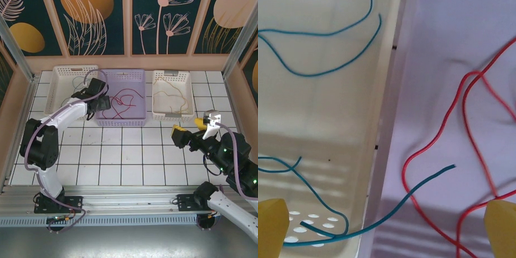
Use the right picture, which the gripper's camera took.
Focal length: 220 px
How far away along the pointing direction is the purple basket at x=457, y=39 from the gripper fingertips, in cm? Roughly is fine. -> About 16 cm.
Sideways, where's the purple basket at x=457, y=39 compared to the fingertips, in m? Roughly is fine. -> 0.07 m to the right.
